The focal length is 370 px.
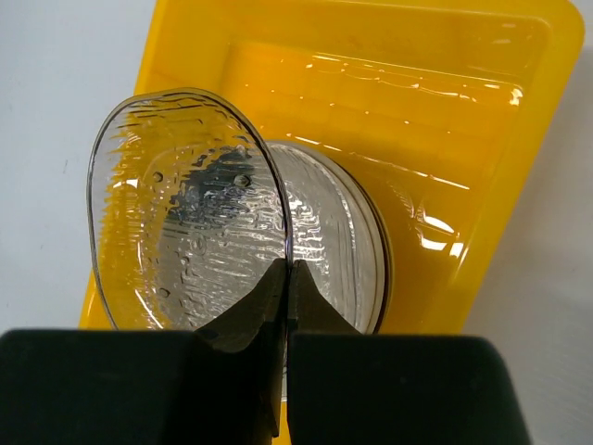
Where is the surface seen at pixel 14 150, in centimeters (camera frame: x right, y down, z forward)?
(-37.3, -8.9, 46.2)

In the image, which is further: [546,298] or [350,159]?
[350,159]

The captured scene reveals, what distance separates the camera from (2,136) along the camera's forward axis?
47.9 cm

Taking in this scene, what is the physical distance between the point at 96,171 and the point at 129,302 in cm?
7.1

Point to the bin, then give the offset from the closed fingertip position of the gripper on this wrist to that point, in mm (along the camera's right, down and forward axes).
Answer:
(463,139), offset (97, -65, 57)

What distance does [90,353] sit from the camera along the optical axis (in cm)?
3.2

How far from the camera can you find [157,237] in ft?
0.596

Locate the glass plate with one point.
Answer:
(186, 205)

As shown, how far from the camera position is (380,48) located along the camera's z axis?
21.6cm

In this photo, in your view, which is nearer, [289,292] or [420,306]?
[289,292]

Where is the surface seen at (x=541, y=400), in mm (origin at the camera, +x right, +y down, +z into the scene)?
(124, 94, 188)

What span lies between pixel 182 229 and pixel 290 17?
14.8 cm

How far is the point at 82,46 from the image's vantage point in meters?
0.396

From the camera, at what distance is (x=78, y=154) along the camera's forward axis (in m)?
0.391

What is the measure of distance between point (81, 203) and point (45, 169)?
86 mm

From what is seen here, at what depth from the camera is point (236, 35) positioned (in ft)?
0.887

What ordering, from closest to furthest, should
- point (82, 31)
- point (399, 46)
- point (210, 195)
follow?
point (210, 195) → point (399, 46) → point (82, 31)

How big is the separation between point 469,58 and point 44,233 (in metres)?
0.464

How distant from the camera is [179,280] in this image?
0.586 feet
